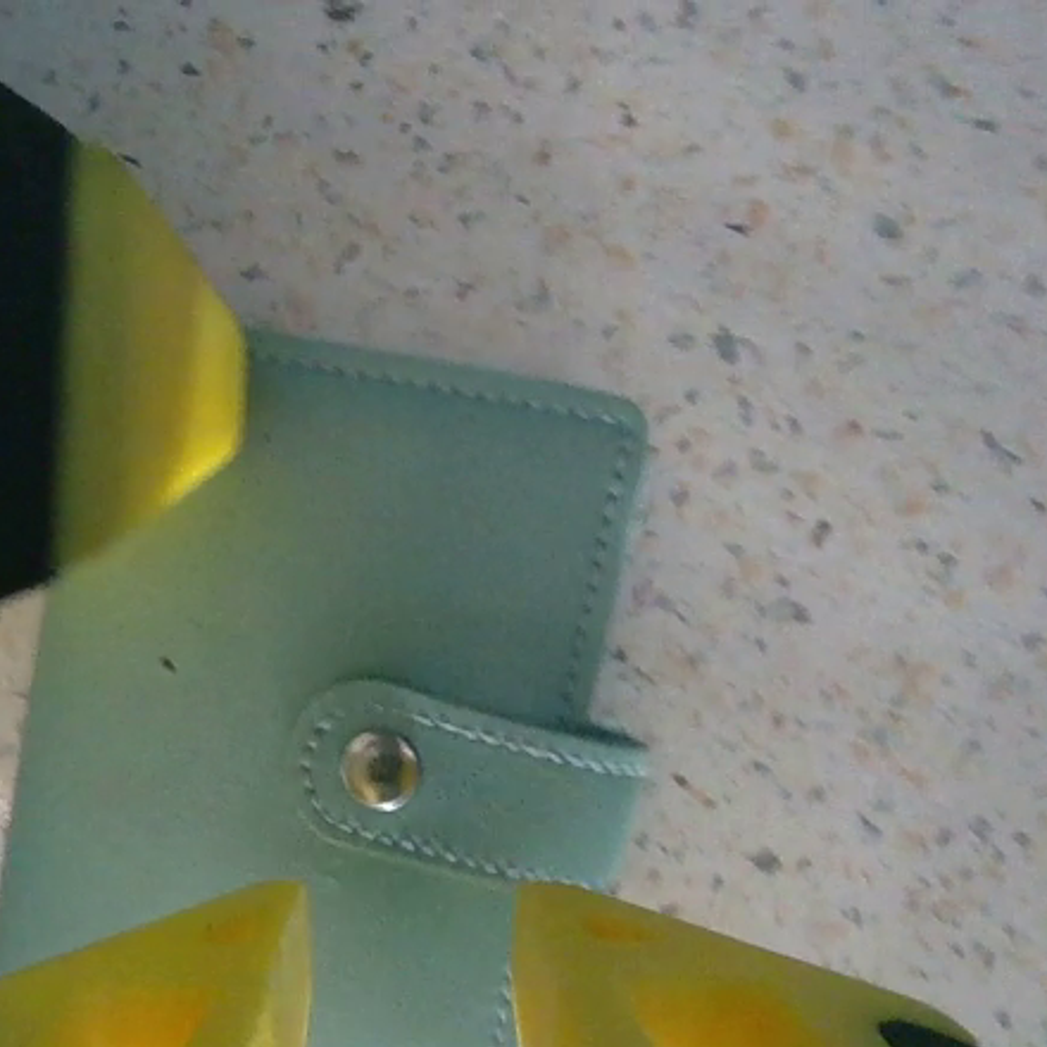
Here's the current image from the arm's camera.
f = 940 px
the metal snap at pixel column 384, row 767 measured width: 1 cm.
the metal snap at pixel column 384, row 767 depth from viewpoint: 12 cm.
